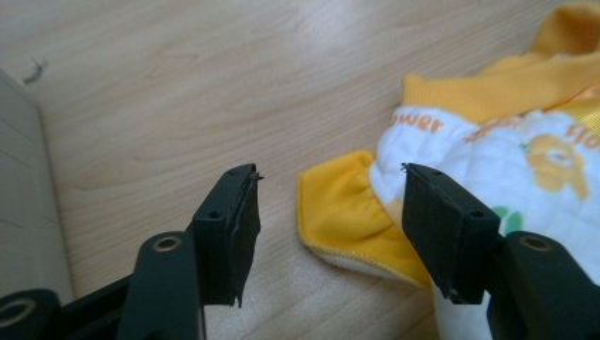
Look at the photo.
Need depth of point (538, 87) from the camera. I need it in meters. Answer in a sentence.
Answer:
In camera coordinates, point (538, 87) has a depth of 0.131 meters.
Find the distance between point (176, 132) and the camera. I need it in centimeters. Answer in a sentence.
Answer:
Relative to the camera, point (176, 132) sits at a depth of 16.2 centimeters.
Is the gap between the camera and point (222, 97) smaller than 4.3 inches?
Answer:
No
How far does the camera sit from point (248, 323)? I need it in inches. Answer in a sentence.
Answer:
Point (248, 323) is at a depth of 4.6 inches.
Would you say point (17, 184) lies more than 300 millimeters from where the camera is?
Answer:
No
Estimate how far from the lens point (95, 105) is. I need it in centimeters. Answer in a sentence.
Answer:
From where the picture was taken, point (95, 105) is about 17.5 centimeters away.
